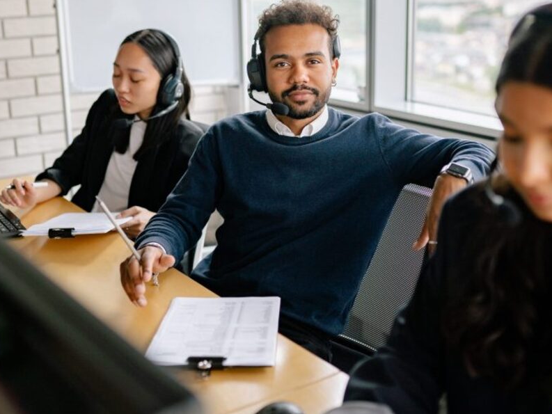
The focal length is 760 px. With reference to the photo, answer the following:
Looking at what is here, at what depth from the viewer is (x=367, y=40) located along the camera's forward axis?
124 inches

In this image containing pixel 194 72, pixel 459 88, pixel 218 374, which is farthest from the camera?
pixel 194 72

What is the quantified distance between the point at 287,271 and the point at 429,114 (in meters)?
1.49

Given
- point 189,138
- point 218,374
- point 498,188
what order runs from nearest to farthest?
point 498,188
point 218,374
point 189,138

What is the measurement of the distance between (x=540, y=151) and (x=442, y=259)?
280 mm

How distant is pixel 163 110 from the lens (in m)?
2.33

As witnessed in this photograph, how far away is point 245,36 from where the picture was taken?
3685mm

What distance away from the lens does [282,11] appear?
186cm

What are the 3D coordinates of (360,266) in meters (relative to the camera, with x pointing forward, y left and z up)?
(1.74, -0.19, -0.14)

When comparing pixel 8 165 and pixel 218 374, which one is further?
pixel 8 165

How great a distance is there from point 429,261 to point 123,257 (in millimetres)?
954

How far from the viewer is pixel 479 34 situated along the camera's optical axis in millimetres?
2853

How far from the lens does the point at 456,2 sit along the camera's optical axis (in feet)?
9.60

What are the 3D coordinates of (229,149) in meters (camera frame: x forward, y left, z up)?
(1.85, 0.11, 0.14)

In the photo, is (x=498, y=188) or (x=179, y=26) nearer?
(x=498, y=188)

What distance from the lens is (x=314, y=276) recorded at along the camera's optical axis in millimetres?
1756

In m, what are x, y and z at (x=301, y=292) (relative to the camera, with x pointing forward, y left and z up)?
(1.74, -0.06, -0.20)

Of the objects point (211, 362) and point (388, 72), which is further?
point (388, 72)

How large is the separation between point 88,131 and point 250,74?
0.92 metres

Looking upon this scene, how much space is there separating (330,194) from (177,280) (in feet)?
1.32

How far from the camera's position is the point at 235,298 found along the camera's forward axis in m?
1.51

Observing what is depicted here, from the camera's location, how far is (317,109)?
5.98 feet

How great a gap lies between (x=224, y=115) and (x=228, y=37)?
43 centimetres
